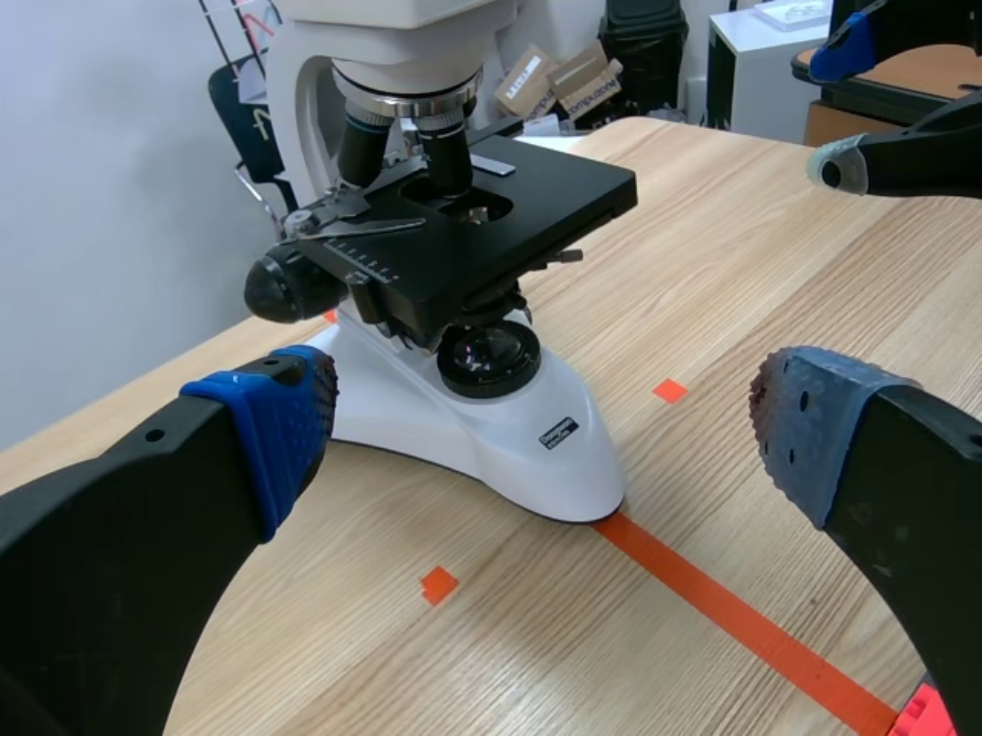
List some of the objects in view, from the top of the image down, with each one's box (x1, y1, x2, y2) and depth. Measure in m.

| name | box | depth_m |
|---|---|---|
| white microscope | [246, 0, 637, 523] | 0.292 |
| black trash bin | [600, 0, 689, 115] | 2.055 |
| cardboard box | [548, 40, 623, 120] | 2.124 |
| cardboard box | [496, 44, 557, 120] | 2.131 |
| black chair | [209, 66, 298, 238] | 1.226 |
| red plastic block | [652, 379, 687, 403] | 0.440 |
| red plastic block | [420, 566, 459, 606] | 0.355 |

